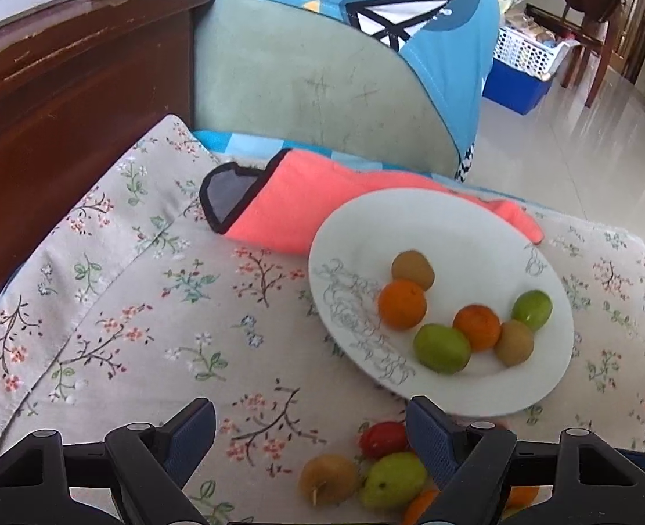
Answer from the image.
Which one's further back, pixel <594, 217> or pixel <219, 385>?

Pixel <594, 217>

Report the point-to-point distance between pixel <136, 357> and pixel <391, 360>. (in centimeters)

15.4 centimeters

Need depth of pixel <136, 357> from the camera. (in centimeters)

24.1 centimeters

ok so pixel <391, 360> and pixel <480, 81>, which one is further away from the camera in this shot

Pixel <480, 81>

